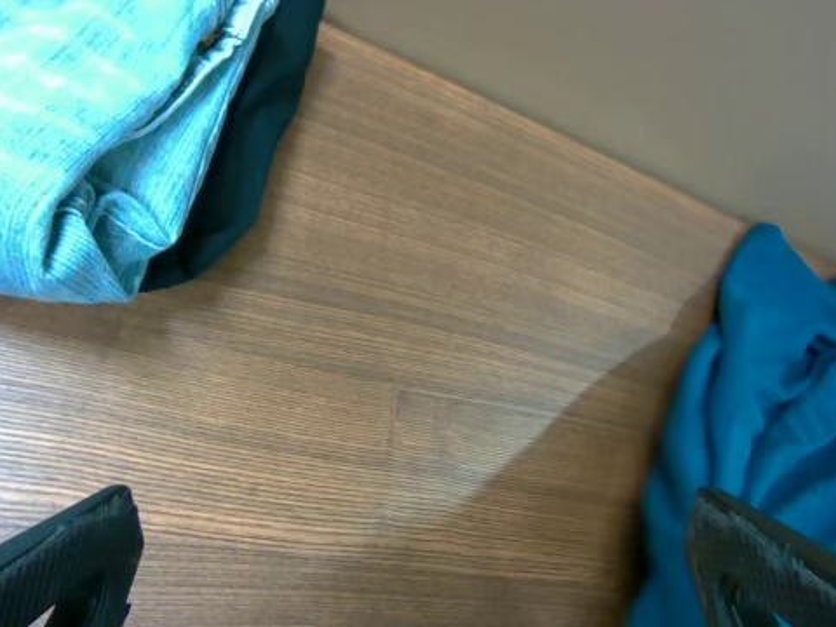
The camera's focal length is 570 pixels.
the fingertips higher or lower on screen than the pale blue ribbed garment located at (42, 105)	Lower.
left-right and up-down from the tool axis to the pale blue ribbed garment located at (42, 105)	147 mm left; 49 mm up.
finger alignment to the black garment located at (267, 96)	90 mm left; 41 mm up.
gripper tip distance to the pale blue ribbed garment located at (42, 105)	226 mm.
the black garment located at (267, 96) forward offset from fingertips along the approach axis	293 mm.
